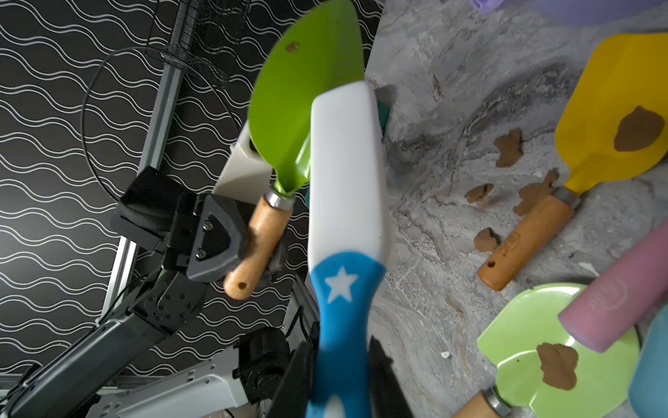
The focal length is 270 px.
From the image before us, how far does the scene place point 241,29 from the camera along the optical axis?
1.942ft

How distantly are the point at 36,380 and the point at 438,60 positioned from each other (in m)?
0.627

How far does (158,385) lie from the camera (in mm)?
379

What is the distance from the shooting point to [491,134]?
0.914 feet

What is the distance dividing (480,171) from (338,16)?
0.209 m

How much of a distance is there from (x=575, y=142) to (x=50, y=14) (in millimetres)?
781

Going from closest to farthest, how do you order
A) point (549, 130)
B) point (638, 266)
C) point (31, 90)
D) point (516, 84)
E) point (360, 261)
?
point (360, 261), point (638, 266), point (549, 130), point (516, 84), point (31, 90)

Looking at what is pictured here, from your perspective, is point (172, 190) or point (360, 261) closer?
point (360, 261)

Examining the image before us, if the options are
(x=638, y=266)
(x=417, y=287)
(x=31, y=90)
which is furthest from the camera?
(x=31, y=90)

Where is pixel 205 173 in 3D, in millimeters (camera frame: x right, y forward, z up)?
(-291, 609, 76)

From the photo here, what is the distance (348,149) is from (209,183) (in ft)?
1.898

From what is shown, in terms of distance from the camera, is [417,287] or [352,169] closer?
[352,169]

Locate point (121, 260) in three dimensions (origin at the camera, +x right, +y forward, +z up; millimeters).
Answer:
(-428, 549, -96)

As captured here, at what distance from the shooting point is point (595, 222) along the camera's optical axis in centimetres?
18.5

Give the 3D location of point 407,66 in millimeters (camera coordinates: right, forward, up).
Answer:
(131, 467, 235)

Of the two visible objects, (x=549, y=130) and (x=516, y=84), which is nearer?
(x=549, y=130)

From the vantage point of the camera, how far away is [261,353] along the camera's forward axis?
394mm

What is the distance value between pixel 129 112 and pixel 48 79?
0.124 meters

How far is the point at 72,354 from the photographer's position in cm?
30.9

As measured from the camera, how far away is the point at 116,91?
0.521 m

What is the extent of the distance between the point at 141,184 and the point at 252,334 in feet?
0.873

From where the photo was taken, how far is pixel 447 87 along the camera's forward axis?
14.15 inches

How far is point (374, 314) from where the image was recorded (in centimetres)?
38.9
